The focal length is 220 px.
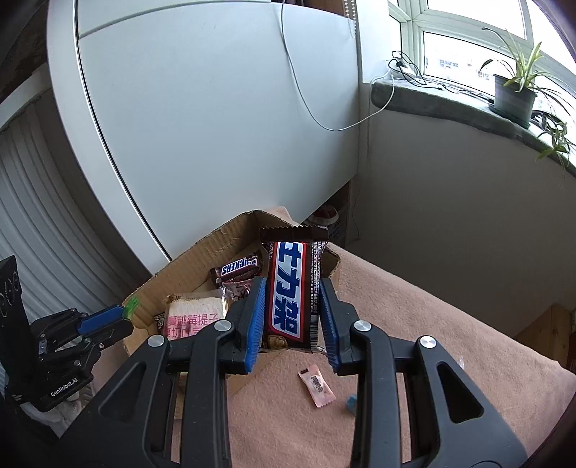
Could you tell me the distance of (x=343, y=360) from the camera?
0.07 metres

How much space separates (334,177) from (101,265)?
638 millimetres

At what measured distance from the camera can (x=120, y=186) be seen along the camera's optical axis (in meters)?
0.21

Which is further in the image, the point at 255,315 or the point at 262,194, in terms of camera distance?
the point at 262,194

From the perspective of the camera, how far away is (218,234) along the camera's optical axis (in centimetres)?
31.1

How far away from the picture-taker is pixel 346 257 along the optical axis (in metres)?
0.32

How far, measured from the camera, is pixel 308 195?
22.13 inches

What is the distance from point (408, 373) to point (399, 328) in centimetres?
19.9

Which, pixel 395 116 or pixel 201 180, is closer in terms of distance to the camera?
pixel 201 180

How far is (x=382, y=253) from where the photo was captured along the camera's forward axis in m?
0.84

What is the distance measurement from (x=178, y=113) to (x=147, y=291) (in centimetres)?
24.4

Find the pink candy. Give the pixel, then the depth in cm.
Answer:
[317, 385], 19.2 cm

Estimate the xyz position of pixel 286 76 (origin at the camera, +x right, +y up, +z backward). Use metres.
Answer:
(-0.006, 0.281, -0.343)

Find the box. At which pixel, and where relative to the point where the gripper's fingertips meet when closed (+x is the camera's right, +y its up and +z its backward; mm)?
(216,244), offset (-108, 12, -183)

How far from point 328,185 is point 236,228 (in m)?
0.37

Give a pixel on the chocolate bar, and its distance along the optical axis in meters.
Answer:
[290, 292], 0.108 meters

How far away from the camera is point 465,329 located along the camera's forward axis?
7.88 inches

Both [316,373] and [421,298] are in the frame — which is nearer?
[316,373]

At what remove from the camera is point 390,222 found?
73.6 centimetres

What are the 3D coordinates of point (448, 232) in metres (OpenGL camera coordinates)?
(0.505, -0.017, -0.572)
